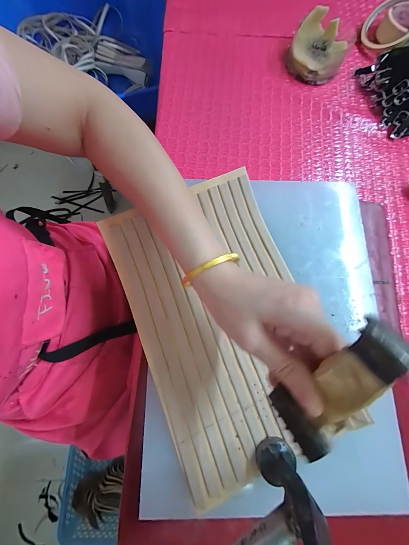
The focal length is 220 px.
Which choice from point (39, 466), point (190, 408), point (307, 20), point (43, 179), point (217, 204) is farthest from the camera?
point (43, 179)

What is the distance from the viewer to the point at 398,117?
331 millimetres

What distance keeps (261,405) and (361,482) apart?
0.13m

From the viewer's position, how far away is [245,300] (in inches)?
5.77

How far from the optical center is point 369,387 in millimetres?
107

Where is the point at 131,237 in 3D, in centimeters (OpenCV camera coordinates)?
(-8.4, -4.2, 25.7)

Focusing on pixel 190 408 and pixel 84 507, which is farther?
pixel 84 507

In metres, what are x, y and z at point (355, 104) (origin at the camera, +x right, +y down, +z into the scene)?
(0.262, -0.292, 0.362)

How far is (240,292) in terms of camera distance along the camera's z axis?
0.15 meters

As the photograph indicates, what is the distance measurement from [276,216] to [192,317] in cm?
16.1

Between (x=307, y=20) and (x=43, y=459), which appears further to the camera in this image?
(x=43, y=459)

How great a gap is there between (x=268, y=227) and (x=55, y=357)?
0.32 metres

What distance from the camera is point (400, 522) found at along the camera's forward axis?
0.819 feet

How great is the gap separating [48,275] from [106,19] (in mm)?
1036

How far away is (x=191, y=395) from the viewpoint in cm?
23.9

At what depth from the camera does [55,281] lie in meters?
0.26

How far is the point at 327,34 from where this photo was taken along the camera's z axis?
0.34 m

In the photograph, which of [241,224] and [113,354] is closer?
[241,224]

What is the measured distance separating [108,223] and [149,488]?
268 mm

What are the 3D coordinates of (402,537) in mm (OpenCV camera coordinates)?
(205, 272, 242)

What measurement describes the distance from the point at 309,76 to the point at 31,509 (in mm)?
1560

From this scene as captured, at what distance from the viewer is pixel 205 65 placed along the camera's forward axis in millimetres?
415

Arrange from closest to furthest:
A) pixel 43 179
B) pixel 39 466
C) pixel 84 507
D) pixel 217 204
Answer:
1. pixel 217 204
2. pixel 84 507
3. pixel 39 466
4. pixel 43 179
